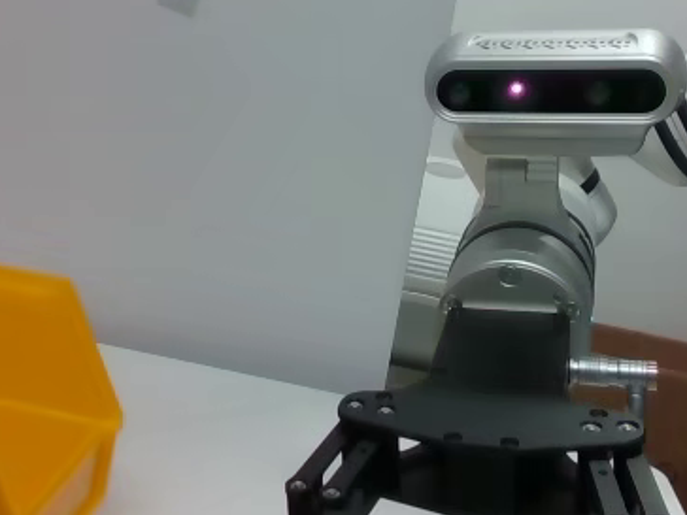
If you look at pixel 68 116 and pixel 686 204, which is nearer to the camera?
pixel 68 116

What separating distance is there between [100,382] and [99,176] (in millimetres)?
364

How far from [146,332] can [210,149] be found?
152 mm

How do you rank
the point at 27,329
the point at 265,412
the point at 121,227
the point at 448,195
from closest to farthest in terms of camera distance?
the point at 27,329, the point at 265,412, the point at 121,227, the point at 448,195

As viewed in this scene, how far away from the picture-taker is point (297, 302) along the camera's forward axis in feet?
2.888

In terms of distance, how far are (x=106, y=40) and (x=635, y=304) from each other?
2339 mm

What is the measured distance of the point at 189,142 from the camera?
85.8 cm

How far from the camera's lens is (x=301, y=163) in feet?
2.820

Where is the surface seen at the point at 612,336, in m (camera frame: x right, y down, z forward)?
(0.663, 0.194, 2.895)

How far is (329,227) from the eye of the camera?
0.868 meters

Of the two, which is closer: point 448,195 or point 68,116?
point 68,116

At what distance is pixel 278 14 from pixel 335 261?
0.191 meters

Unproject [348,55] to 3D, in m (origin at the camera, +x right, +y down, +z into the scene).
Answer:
(0.004, -0.150, 0.843)

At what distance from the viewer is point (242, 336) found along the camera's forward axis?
886 mm

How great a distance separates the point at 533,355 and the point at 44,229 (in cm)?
54.8

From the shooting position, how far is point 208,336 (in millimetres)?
887

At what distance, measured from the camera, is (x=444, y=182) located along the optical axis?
2844 mm

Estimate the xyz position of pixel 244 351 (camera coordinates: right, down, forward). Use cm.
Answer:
(-7.6, 7.3, 88.8)

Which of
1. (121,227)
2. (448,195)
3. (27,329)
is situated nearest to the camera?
(27,329)

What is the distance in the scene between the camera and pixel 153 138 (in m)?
0.858

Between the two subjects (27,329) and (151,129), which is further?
(151,129)

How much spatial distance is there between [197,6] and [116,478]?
0.373 meters

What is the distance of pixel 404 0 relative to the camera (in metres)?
0.835
